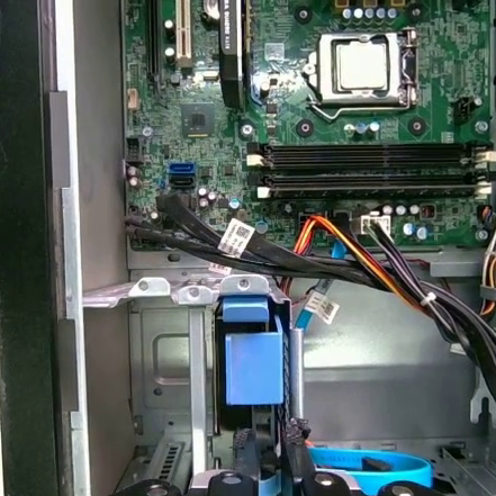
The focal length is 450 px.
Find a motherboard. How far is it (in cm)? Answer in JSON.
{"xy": [278, 113], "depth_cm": 29.6}
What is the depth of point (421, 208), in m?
0.293
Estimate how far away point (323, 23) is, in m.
0.293
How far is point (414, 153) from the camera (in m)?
0.291
